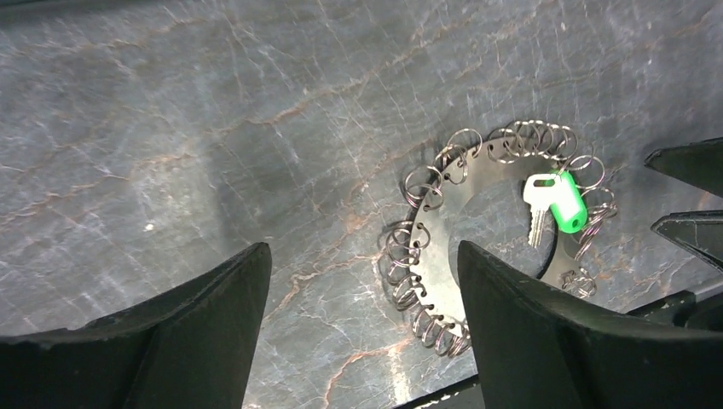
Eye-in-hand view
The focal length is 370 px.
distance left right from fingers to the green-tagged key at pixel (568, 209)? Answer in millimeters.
Best guess: 139 millimeters to the right.

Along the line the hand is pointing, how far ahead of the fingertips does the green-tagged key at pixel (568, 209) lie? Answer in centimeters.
7.5 centimeters in the pointing direction.

